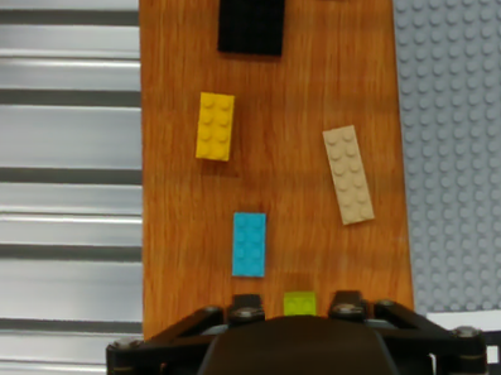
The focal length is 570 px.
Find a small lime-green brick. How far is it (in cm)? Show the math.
Pixel: (299, 299)
Edges: (284, 303), (316, 303)
Size in the image = 316 - 284 = 32 px
True size ~ 1.6 cm
Distance = focal length * true size / size in the image = 570 * 1.6 / 32 = 28.5 cm
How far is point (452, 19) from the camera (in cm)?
28.0
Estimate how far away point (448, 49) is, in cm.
28.2
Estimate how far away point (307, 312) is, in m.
0.29
